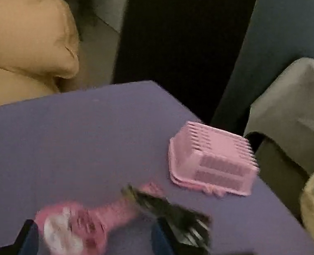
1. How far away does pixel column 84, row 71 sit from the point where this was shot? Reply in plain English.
The camera is separated from pixel column 84, row 71 by 449mm.
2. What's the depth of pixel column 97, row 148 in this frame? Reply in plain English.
Measured from the camera, pixel column 97, row 148 is 236mm away.
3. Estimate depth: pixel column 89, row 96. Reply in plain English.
In camera coordinates, pixel column 89, row 96 has a depth of 303mm.
